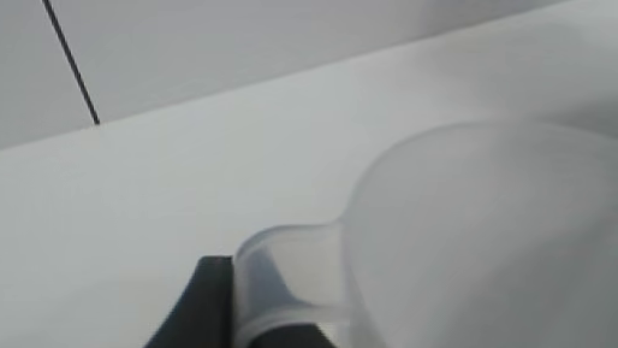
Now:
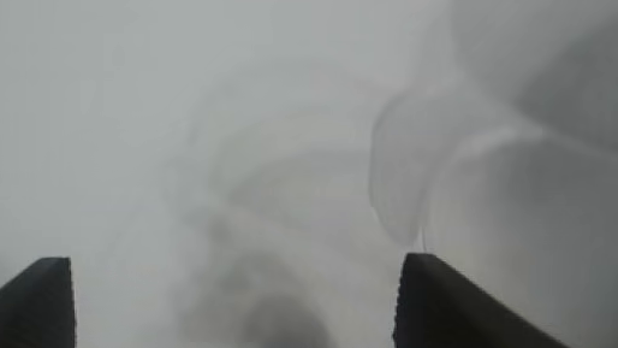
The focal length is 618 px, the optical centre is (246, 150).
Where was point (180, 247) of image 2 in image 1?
out of view
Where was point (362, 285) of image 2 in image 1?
out of view
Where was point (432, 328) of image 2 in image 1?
on the gripper
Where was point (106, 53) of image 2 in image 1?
[111, 299]
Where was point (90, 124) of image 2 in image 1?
out of view
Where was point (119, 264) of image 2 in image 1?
out of view
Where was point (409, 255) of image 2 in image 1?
on the gripper
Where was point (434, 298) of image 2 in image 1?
on the gripper
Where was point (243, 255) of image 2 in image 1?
out of view
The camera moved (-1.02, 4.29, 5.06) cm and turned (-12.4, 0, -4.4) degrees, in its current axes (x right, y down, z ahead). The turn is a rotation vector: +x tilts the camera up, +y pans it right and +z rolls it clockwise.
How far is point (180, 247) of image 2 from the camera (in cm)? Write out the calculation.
Same point in image 1: out of view, so can't triangulate
Estimated depth ≈ 19.5 cm
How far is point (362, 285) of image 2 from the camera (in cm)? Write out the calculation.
Same point in image 1: out of view, so can't triangulate
Estimated depth ≈ 18.0 cm
